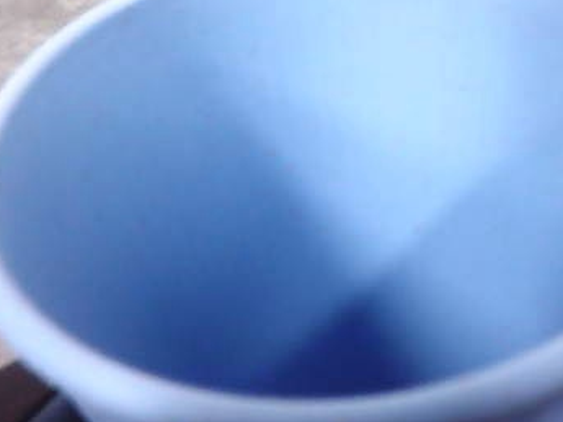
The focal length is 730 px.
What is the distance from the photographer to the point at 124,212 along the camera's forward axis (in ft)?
0.356

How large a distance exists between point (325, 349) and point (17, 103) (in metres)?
0.078

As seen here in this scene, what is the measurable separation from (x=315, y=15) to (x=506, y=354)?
0.230 ft

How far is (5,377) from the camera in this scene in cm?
10.5

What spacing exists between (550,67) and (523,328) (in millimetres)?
48

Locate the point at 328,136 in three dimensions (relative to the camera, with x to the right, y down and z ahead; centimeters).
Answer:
(0.8, -1.3, 12.4)

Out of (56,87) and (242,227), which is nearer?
(56,87)

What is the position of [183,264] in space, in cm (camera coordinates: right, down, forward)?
(-1.5, 0.9, 12.2)

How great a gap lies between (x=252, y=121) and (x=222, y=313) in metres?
0.035

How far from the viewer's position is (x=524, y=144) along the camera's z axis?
10.7 cm

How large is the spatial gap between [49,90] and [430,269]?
0.072m

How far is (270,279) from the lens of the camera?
13.6 centimetres

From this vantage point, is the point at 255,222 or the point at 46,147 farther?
the point at 255,222

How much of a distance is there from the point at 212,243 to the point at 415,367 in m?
0.049

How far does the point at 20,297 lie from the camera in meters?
0.073

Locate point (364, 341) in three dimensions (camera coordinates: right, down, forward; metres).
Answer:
(0.016, 0.026, 0.146)

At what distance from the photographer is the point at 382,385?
150 millimetres

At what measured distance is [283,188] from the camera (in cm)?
12.8

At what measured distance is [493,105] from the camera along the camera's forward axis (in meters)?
0.109

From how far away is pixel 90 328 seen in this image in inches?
3.94

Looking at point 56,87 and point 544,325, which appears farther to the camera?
point 544,325
